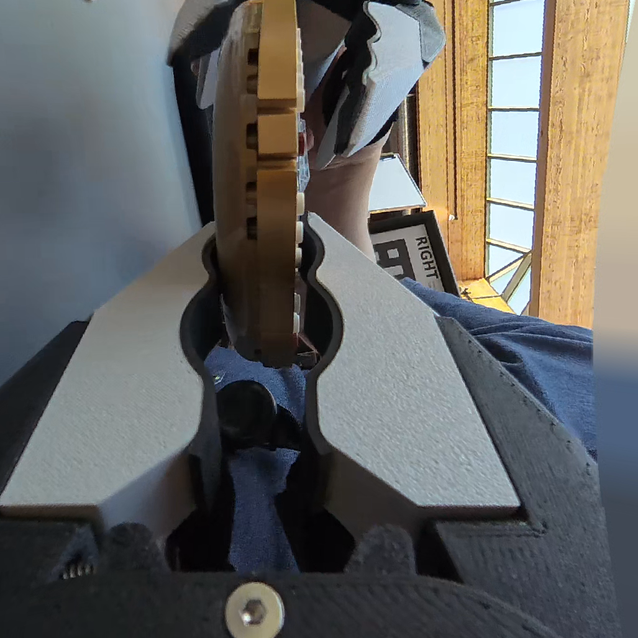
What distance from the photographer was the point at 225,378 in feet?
0.937

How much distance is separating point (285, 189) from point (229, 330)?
0.134 feet

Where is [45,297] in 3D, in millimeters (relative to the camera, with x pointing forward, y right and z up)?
(161, -93, 8)

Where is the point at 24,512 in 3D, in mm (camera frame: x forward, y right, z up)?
(63, -38, -24)

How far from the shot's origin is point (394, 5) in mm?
207

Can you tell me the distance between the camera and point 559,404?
31.4 cm

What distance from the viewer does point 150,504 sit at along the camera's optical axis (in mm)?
69

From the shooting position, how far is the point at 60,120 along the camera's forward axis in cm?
17.6

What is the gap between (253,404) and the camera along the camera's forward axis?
24.0cm

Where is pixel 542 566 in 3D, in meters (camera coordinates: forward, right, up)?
(0.064, 0.025, -0.028)

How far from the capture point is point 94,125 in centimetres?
20.4

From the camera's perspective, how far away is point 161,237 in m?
0.290

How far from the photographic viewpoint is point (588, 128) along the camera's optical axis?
4400 millimetres
